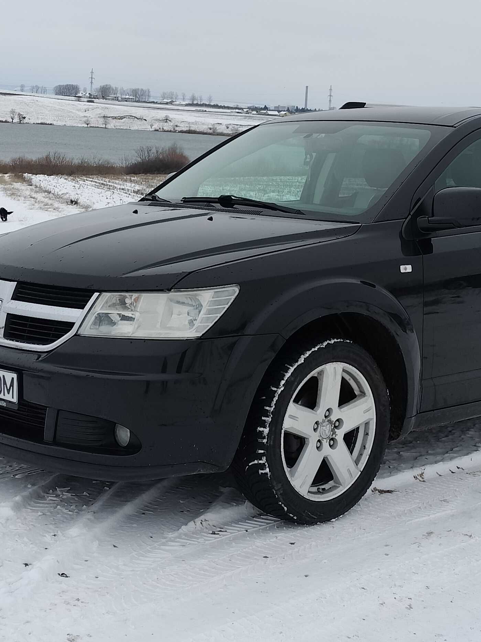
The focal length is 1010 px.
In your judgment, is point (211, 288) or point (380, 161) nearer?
point (211, 288)

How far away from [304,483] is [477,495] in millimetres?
939

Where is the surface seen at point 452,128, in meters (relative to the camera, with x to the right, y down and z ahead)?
(1.06, -0.96, 4.94)

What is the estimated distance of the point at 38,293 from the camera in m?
4.20

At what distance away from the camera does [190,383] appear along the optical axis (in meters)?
3.90

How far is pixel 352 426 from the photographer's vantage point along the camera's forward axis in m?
4.36

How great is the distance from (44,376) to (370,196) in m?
1.74

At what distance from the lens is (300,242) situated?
4306 mm

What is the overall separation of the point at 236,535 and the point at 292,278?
1.06 m

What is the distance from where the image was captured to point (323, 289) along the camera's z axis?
13.7 feet

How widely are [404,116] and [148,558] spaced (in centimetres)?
268

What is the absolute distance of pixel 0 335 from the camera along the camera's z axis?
14.1 ft

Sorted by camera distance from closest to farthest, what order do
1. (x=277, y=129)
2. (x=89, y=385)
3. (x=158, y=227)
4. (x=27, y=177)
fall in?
(x=89, y=385), (x=158, y=227), (x=277, y=129), (x=27, y=177)

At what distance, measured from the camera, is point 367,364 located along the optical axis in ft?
14.3

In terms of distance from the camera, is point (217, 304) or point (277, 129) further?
point (277, 129)

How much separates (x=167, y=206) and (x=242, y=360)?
147 centimetres

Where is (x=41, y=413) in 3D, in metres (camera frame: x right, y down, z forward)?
(-0.78, 0.36, 4.07)

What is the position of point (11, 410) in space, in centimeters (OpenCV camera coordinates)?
(-92, 35, 417)

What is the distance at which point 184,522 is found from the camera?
4270mm

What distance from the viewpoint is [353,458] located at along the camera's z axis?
14.5 ft

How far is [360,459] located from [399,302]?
2.30ft

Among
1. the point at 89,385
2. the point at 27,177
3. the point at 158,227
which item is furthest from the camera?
the point at 27,177

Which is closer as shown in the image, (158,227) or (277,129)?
(158,227)
